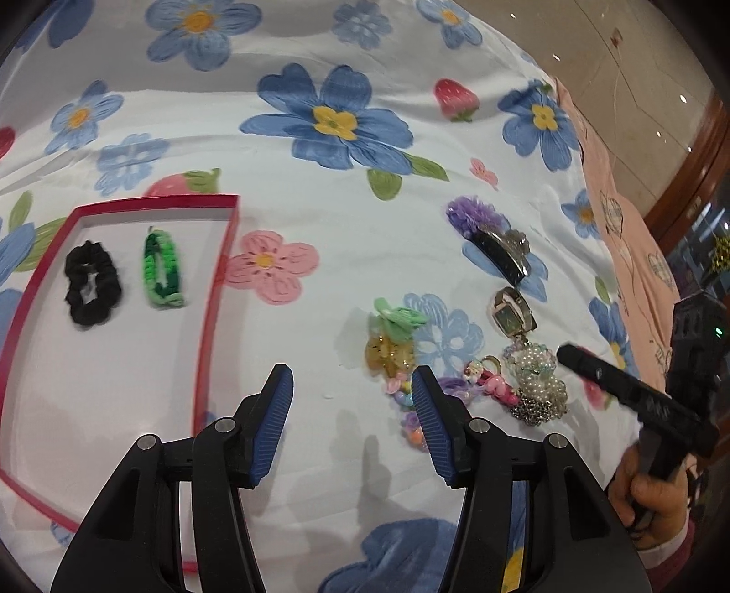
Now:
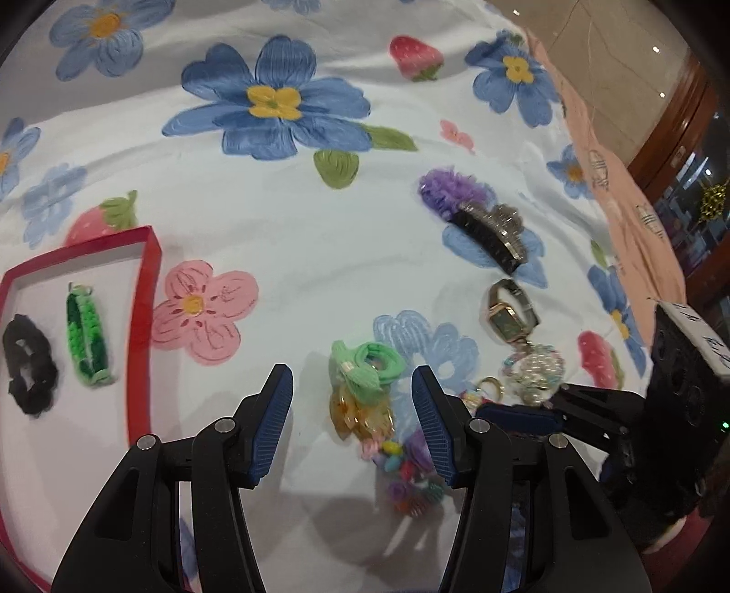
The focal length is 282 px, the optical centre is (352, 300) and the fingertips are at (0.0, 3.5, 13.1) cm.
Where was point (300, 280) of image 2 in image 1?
[351, 257]
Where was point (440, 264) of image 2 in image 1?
[459, 267]
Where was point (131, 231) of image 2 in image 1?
[217, 196]
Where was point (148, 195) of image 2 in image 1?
[230, 174]
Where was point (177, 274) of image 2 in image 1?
[252, 238]
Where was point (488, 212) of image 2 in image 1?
[502, 235]
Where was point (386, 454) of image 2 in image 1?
[405, 392]
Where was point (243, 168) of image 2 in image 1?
[310, 170]
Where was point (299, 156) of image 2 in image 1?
[355, 170]
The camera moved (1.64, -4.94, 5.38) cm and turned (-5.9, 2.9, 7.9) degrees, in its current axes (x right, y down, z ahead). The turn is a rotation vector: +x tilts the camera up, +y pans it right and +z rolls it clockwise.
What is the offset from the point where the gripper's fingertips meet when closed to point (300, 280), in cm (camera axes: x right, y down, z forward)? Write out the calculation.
Match in image 1: (351, 257)
Lens distortion: small
Without the rotation = (351, 257) rotated by (5.9, -2.9, -7.9) degrees = (328, 228)
Shift in y = 228 - 280 = -52 px
Pixels from centre = 228 - 300 = -72 px
Depth = (focal length * move down - pixels from centre * move ahead) / shift = (282 * (-4.94) - (-72) * 5.38) / (-52) = (-1393.08 - (-387.36)) / (-52) = -1005.72 / (-52) = 19.3 cm
Right of the camera = (x - centre x) * depth / focal length = (300 - 352) * 19.3 / 282 = -3.6 cm
Down from the camera = (y - centre y) * depth / focal length = (280 - 300) * 19.3 / 282 = -1.4 cm
Offset = (right, down, depth) - fingertips = (-3.6, -1.4, 19.3) - (0.0, 3.5, 13.1) = (-3.6, -4.9, 6.2) cm
Is that point where the fingertips would close? no
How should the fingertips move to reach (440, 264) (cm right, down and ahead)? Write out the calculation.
Match in image 1: (459, 267)
Lens distortion: small
Without the rotation = (459, 267) rotated by (5.9, -2.9, -7.9) degrees = (437, 224)
Shift in y = 224 - 264 = -40 px
Pixels from centre = 224 - 300 = -76 px
Depth = (focal length * move down - pixels from centre * move ahead) / shift = (282 * (-4.94) - (-76) * 5.38) / (-40) = (-1393.08 - (-408.88)) / (-40) = -984.2 / (-40) = 24.6 cm
Right of the camera ≈ 8.0 cm
Down from the camera ≈ -3.2 cm
Offset = (right, down, depth) - fingertips = (8.0, -3.2, 24.6) - (0.0, 3.5, 13.1) = (8.0, -6.7, 11.5) cm
Is that point where the fingertips would close? no
